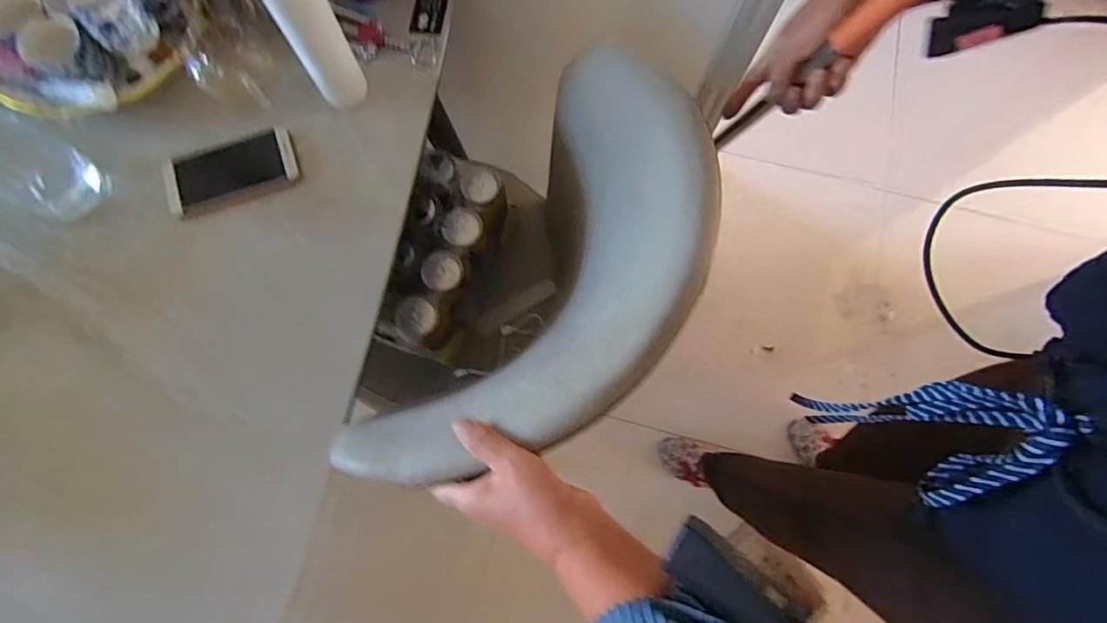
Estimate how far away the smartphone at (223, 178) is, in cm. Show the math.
Edges: (167, 193), (296, 153)
Actual span across the view: about 15.0 cm
Span in pixels = sqrt((296 - 167)^2 + (193 - 153)^2) = 135 px
Focal length: about 500 px
Depth = focal length * actual span / span in pixels = 500 * 15.0 / 135 = 55.6 cm
